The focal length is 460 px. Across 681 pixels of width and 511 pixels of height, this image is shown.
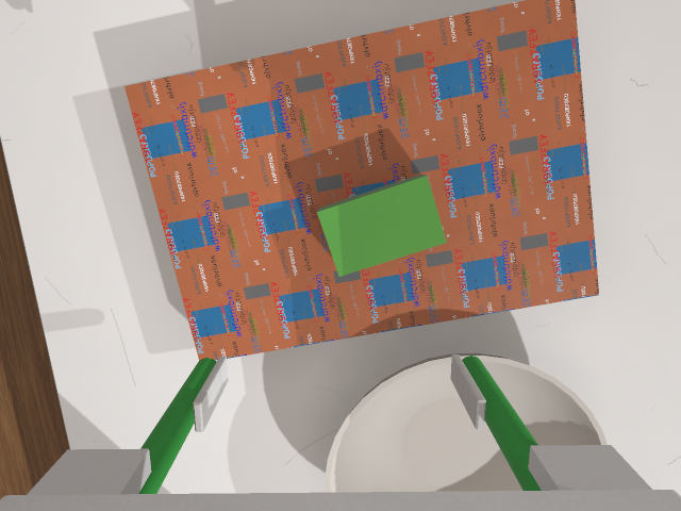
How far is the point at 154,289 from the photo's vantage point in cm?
28.7

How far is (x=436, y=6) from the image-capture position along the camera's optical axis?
0.250 m

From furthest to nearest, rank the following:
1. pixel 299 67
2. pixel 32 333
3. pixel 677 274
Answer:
1. pixel 32 333
2. pixel 677 274
3. pixel 299 67

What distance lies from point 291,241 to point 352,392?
112mm

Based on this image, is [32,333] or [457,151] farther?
[32,333]

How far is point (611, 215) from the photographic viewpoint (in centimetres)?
27.0

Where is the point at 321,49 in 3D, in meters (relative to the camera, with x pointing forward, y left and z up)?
(0.230, 0.009, 0.102)

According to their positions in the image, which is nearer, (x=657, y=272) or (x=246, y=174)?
(x=246, y=174)

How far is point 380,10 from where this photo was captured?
25.1 cm

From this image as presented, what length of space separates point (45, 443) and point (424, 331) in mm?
628

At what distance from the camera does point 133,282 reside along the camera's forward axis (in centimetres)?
28.7

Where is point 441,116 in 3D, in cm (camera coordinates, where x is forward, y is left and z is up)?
(23.5, -5.1, 7.1)

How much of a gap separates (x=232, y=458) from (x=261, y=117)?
0.221m

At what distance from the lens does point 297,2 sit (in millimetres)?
251

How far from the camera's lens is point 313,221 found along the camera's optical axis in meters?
0.248

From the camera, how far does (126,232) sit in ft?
0.920

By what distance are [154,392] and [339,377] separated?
121 mm
